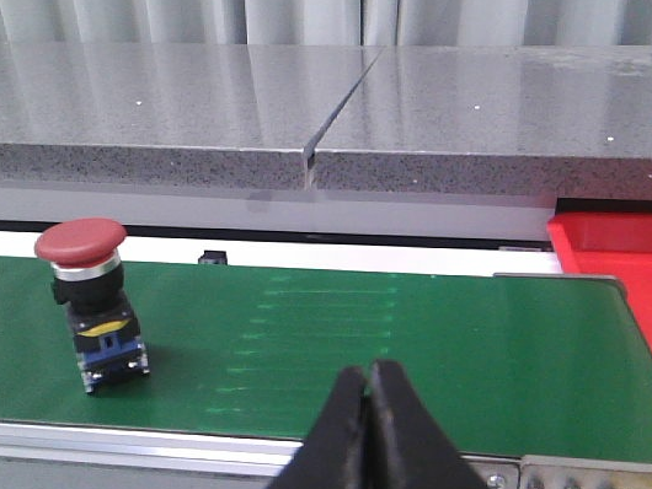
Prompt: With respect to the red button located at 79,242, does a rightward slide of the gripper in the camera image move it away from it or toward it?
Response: away from it

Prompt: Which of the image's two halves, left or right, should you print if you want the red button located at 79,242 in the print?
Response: left

